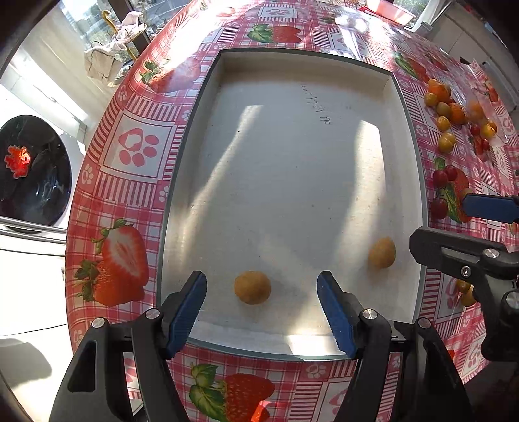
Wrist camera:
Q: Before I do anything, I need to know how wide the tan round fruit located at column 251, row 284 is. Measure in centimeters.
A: 2.7 cm
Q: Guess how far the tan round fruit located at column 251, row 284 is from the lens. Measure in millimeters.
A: 141 mm
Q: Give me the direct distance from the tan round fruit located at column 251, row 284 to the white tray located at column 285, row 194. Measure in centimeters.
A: 7.9 cm
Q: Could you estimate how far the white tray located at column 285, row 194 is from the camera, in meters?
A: 0.168 m
